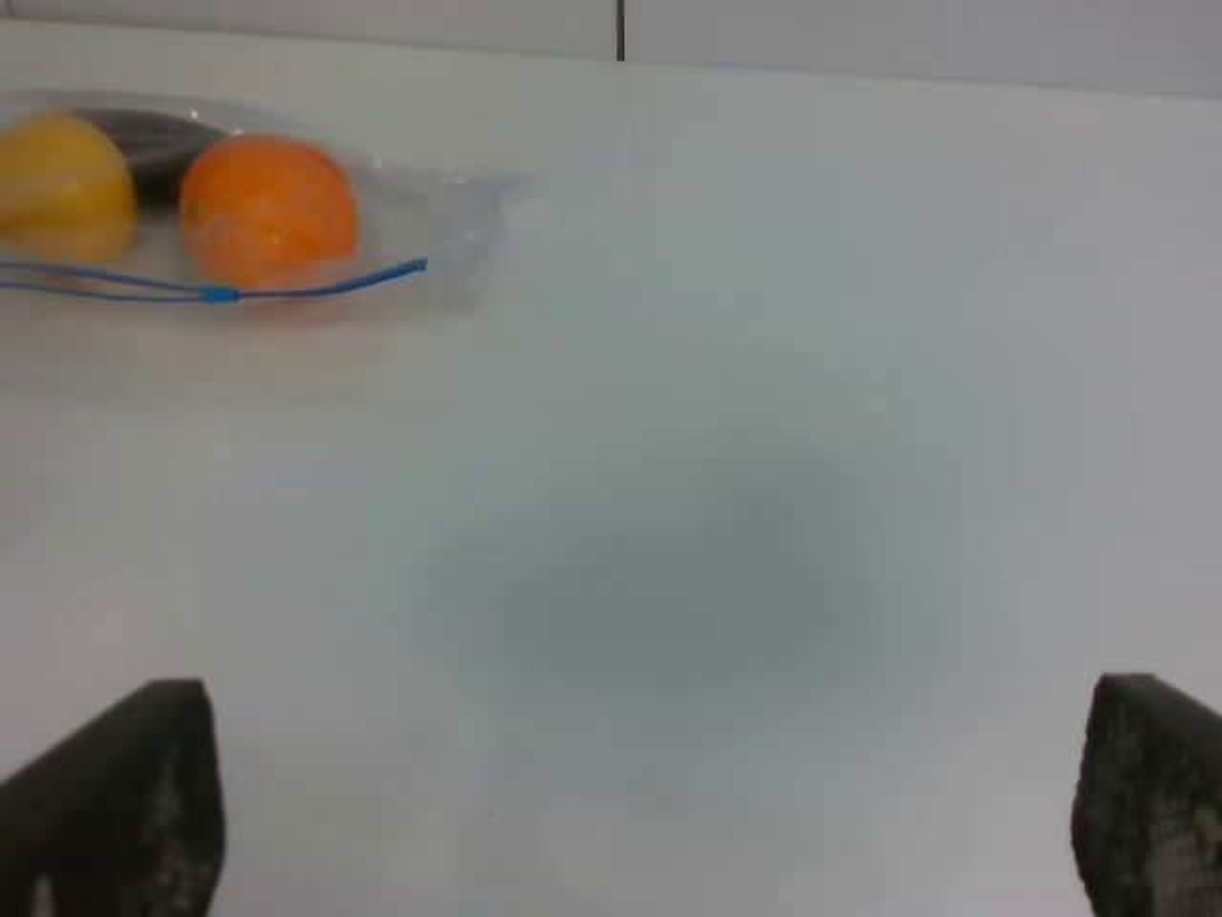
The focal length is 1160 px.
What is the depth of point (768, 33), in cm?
67.9
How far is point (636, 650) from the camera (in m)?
0.43
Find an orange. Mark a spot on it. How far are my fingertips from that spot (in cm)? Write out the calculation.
Where the fingertips would meet: pixel (639, 749), depth ≈ 12.0 cm
Orange: pixel (270, 211), depth ≈ 50.9 cm
Forward = object depth - fingertip depth = 50.9 - 12.0 = 38.9 cm
Right of the fingertips ≈ -15.2 cm
Down from the fingertips ≈ -13.8 cm
Straight-line distance = √(forward² + right² + down²) = √(38.9² + (-15.2)² + (-13.8)²) = 44.0 cm
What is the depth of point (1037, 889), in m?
0.38
